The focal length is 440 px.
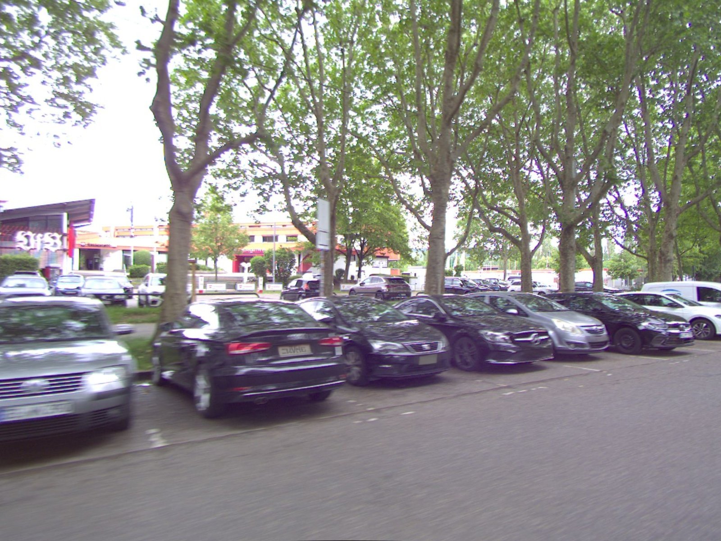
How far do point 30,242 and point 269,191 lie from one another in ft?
67.8

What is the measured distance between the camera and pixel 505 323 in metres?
8.22

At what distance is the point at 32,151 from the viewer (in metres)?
18.3

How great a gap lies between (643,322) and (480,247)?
4952 cm

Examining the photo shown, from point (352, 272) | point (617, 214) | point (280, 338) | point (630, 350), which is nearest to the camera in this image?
point (280, 338)

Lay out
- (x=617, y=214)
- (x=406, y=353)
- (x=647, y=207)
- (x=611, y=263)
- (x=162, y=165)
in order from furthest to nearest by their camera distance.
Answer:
(x=611, y=263) > (x=647, y=207) > (x=617, y=214) > (x=162, y=165) > (x=406, y=353)

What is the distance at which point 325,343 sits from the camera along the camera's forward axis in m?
5.37

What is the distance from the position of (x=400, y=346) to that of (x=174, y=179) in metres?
5.98

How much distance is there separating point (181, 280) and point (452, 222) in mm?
52918

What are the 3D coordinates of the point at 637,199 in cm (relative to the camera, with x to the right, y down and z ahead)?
(2214, -550, 3614)

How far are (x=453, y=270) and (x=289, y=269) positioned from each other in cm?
2280

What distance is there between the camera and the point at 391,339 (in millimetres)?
6829

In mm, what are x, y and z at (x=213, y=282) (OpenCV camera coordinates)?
(-12075, 976, 36058)

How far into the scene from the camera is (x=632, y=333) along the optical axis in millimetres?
10289

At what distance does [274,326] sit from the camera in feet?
16.6

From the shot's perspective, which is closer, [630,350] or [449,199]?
[630,350]

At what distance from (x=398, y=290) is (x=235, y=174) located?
1083 cm

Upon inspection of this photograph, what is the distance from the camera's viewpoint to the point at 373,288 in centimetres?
2400

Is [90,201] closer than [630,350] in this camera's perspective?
No

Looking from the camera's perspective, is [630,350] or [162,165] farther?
[630,350]

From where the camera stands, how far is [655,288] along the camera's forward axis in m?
15.0

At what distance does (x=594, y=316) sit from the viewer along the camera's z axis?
398 inches

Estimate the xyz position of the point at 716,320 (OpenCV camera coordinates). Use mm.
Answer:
(10455, 1423, 13311)
